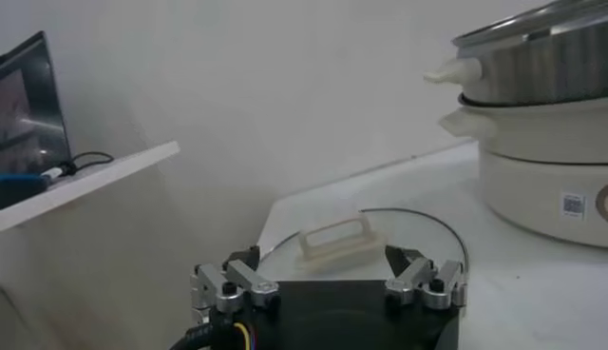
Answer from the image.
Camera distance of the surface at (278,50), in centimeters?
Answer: 63.6
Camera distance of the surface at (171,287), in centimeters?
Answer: 85.5
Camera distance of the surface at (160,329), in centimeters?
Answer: 90.9
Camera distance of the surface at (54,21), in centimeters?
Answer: 65.3
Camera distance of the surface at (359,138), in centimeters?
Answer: 68.4
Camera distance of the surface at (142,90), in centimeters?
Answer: 68.5
